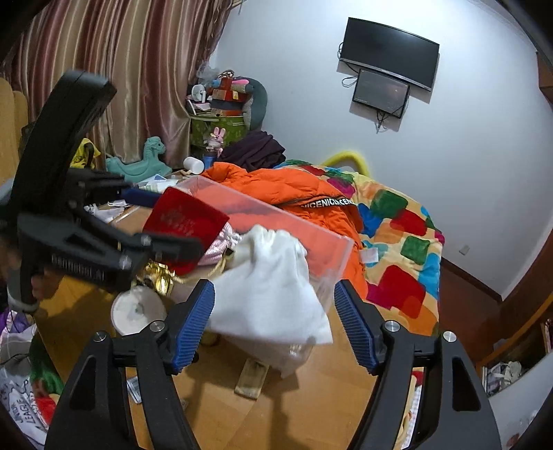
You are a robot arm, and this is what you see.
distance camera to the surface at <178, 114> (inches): 63.3
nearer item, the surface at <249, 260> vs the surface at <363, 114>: surface at <249, 260>
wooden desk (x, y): <214, 398>
